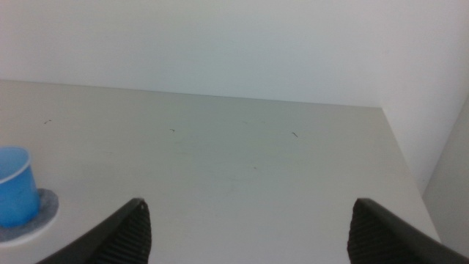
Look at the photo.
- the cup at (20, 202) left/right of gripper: left
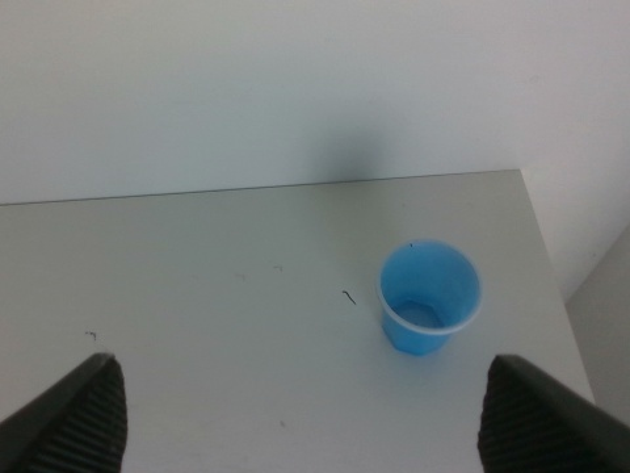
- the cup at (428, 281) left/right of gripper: right
